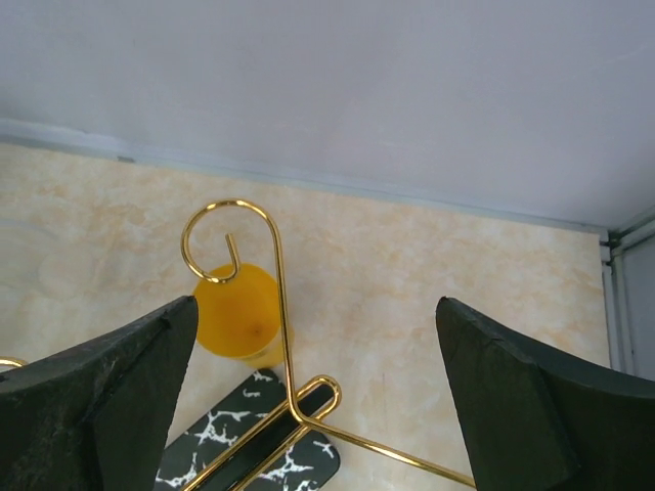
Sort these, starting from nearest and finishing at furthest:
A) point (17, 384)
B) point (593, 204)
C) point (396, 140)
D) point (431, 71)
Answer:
point (17, 384), point (431, 71), point (396, 140), point (593, 204)

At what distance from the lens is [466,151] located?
0.483 m

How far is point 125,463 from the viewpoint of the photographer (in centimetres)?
9.5

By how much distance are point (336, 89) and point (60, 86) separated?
359 millimetres

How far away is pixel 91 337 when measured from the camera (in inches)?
19.24

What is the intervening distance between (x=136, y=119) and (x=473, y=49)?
431 millimetres

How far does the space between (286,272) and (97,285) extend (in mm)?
243

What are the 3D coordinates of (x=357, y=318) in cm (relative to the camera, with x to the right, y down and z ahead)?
(3.8, 8.8, 50.5)

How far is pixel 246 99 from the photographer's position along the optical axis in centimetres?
47.1

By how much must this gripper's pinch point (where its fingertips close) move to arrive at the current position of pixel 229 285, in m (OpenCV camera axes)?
(-0.084, 0.013, 0.210)

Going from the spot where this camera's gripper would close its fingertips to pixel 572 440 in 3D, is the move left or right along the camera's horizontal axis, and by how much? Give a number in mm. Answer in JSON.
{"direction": "right", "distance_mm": 47}

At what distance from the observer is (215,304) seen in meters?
0.346

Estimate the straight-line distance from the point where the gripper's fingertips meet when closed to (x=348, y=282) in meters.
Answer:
0.374

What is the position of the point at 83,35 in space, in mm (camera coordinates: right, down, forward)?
(-260, -228, 423)

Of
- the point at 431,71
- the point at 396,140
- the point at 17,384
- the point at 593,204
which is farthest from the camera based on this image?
the point at 593,204

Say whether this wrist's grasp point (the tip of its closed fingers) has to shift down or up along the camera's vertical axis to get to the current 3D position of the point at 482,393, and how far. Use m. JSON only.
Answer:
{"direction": "down", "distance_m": 0.019}

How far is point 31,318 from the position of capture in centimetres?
49.6

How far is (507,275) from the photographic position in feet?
1.737

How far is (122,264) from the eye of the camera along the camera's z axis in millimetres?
524

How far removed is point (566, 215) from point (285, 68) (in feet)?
1.423

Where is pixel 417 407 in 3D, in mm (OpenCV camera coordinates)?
(105, 186, 467)

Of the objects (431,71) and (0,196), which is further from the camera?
(0,196)

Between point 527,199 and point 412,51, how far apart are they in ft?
0.946

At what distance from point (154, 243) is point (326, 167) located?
257 millimetres

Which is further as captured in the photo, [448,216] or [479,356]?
[448,216]

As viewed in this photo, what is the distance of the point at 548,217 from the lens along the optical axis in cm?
56.8
